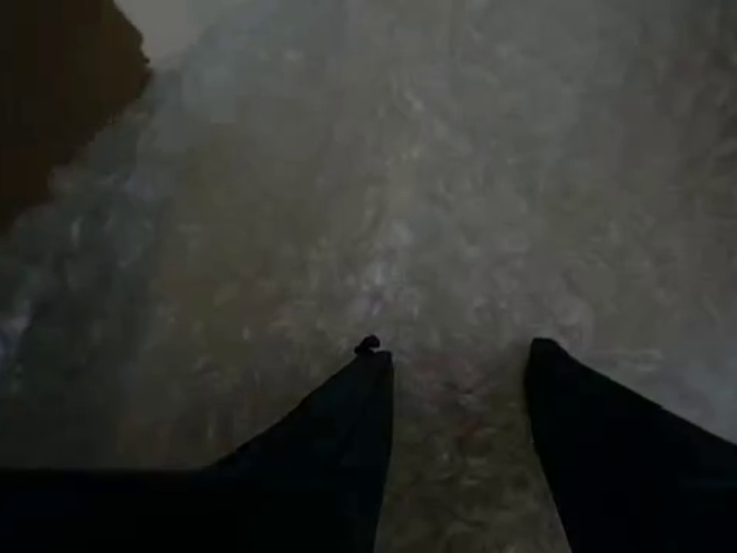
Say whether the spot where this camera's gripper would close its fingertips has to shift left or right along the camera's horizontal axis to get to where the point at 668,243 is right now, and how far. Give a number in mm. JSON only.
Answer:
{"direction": "right", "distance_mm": 45}

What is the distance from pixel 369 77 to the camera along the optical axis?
0.418 feet

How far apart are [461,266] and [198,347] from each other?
0.202 feet

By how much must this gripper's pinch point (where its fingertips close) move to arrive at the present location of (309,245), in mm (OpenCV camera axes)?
(-33, -27, 9)

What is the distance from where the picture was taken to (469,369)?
10.2cm

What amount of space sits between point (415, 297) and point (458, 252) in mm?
14

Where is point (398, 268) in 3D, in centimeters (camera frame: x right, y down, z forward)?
(0.7, -0.2, 11.2)

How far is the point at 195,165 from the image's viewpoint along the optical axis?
12.9 cm

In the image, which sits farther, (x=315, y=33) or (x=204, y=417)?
(x=315, y=33)

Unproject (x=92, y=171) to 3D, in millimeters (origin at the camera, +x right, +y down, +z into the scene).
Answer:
(-71, -27, 134)

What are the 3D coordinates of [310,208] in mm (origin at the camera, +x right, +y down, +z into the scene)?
(-13, -16, 120)

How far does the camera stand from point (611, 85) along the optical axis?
0.114 metres

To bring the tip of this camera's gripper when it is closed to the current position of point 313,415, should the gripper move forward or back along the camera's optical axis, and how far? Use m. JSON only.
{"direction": "back", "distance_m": 0.036}

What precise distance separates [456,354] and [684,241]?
0.179ft

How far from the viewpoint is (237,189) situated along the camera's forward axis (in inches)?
4.92

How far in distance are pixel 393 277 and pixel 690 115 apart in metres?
0.078

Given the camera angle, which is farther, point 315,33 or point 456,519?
point 315,33

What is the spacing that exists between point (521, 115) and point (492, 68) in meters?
0.015

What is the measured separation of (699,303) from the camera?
97 millimetres

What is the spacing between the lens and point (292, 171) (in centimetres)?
12.4

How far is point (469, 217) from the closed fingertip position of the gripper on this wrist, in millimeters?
34

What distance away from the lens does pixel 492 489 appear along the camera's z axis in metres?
0.095

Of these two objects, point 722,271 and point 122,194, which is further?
point 122,194

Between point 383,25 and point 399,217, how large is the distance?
5.5 cm

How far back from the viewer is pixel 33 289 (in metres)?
0.127
